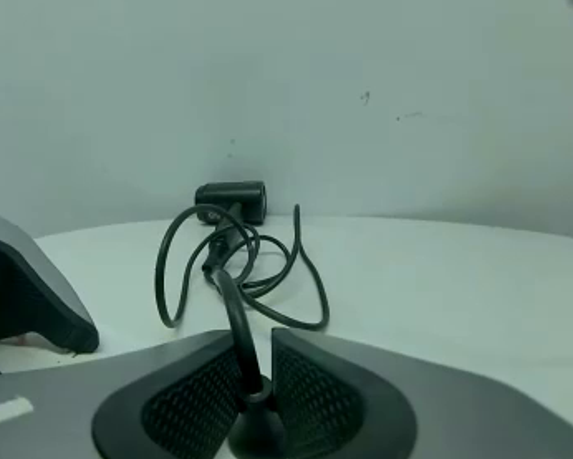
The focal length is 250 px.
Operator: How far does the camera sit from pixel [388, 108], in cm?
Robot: About 37.7 cm
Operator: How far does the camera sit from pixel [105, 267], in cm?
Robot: About 27.6 cm
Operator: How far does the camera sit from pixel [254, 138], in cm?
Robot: About 41.7 cm
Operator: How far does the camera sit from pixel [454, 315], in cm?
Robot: About 19.0 cm
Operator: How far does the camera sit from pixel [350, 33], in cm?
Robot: About 34.1 cm
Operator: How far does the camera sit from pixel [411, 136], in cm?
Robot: About 38.8 cm
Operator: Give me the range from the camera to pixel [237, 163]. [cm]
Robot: About 43.4 cm
